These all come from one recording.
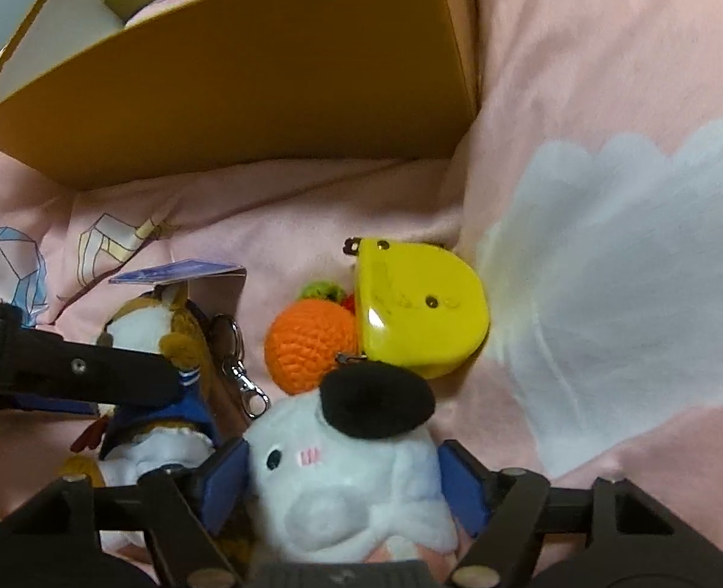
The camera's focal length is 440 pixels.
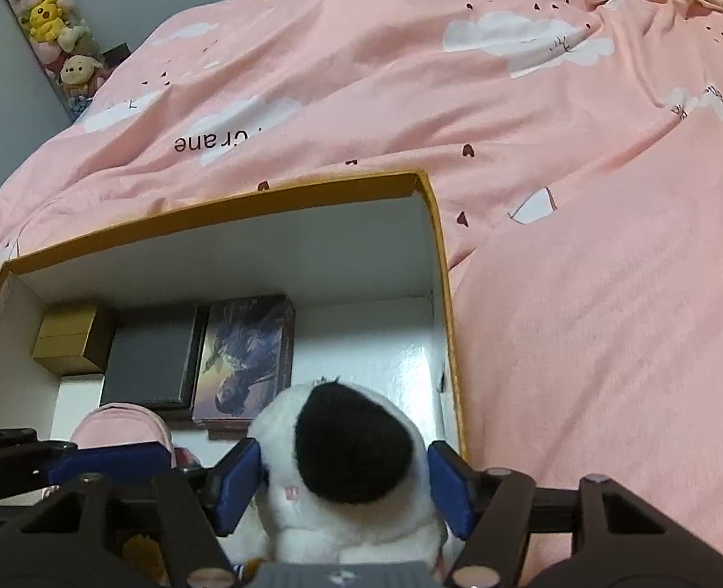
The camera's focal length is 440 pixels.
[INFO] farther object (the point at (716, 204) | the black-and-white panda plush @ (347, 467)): point at (716, 204)
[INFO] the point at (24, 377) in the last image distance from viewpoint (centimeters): 25.7
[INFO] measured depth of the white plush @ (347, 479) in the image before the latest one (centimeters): 12.2
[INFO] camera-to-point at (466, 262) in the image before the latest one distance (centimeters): 17.2
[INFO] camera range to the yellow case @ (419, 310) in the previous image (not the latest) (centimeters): 15.7
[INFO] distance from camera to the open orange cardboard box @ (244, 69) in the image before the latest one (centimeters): 15.7
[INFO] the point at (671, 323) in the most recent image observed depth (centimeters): 17.6
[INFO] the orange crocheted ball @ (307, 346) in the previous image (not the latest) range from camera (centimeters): 16.1
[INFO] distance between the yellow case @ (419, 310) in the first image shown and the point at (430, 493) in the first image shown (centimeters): 6.3
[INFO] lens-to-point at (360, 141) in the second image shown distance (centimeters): 38.4
